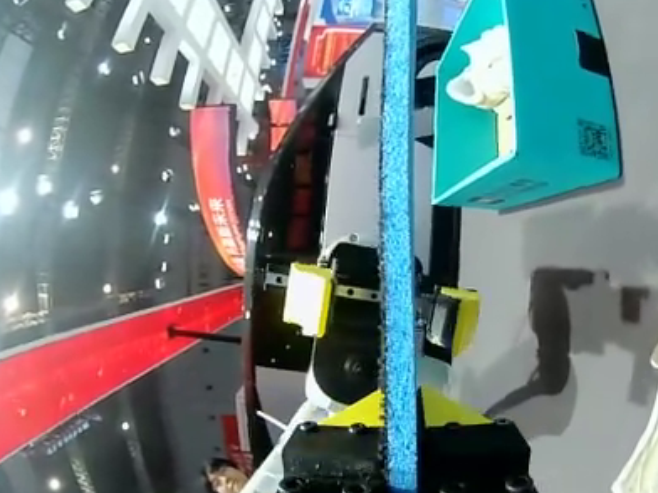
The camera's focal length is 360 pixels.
The insole at (398,160) further away than the point at (173,233)? Answer yes or no.
No.
whats closer to the camera the point at (355,79) or the point at (395,359)
Pretty sure it's the point at (395,359).
Between the point at (141,388) and the insole at (398,160), how far is it?
They're about 7.13 m apart.
Which object, the point at (141,388) or the point at (546,116), has more distance to the camera?
I'd go with the point at (141,388).
Estimate the camera's range to the point at (155,364).
Approximately 6.00 m.
In this image, is the point at (501,19) over 0.17 m away from the camera? Answer yes or no.
Yes.
Measure how far the point at (173,233) and the point at (546,116) are from each other.
It's about 7.07 m.
